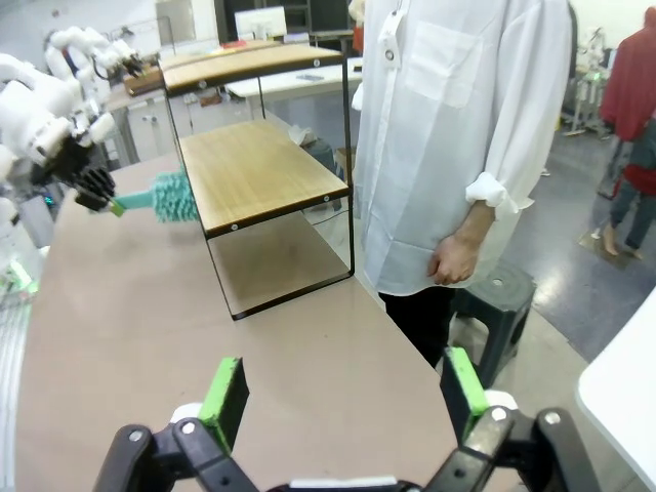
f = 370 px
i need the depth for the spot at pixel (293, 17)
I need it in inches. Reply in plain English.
The camera's distance to the spot at pixel (293, 17) comes out to 227.0 inches.
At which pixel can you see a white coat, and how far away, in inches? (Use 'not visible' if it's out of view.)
(461, 132), 20.6 inches
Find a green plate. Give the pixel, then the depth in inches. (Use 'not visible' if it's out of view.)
not visible
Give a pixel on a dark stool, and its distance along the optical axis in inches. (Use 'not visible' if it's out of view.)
(491, 298), 43.5 inches
